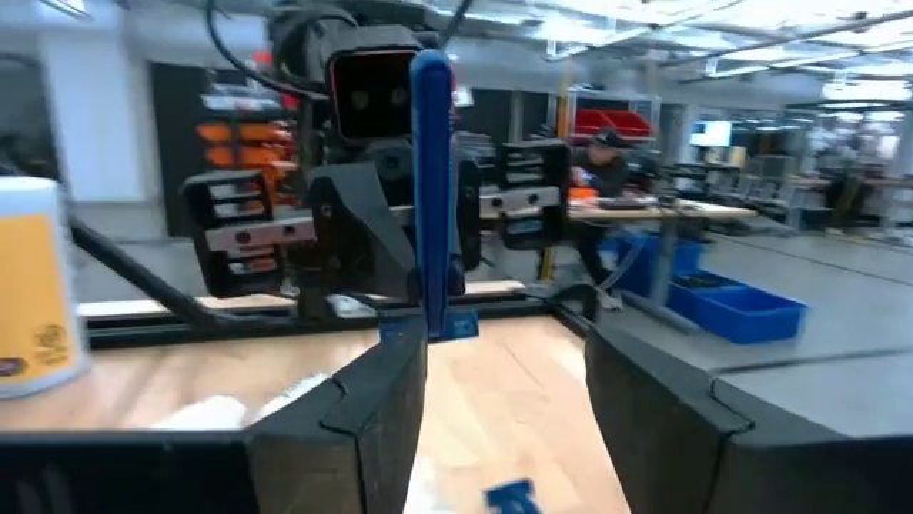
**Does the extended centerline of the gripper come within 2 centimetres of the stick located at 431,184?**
nope

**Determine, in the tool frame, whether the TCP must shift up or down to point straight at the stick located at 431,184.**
You'd move up.

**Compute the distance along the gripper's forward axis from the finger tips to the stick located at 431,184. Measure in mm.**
Looks like 24 millimetres.

